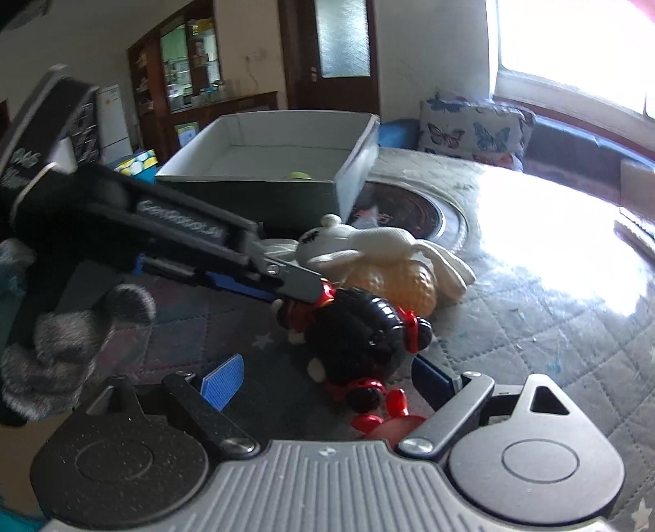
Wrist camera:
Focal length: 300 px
depth of the grey container at pixel (254, 196)
Answer in cm. Return JSON.
=> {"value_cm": 34.2}
In the actual world, the grey container at pixel (254, 196) is how far from the butterfly cushion at pixel (470, 131)? Answer in cm. Return JSON.
=> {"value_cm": 152.2}
Out of the doll at pixel (359, 326) and the butterfly cushion at pixel (470, 131), which one is the farther away? Return JSON.
=> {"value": "butterfly cushion"}
Could you tell me how far apart pixel (283, 46) and the doll at pixel (359, 326) really are? Answer in cm. Return JSON.
=> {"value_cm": 274.2}
Which one's nearer, pixel (287, 173) or pixel (283, 46)? Return JSON.
=> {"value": "pixel (287, 173)"}
Find the distance between pixel (247, 470) and the camera. Answer in cm. Return JSON.
=> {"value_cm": 5.0}
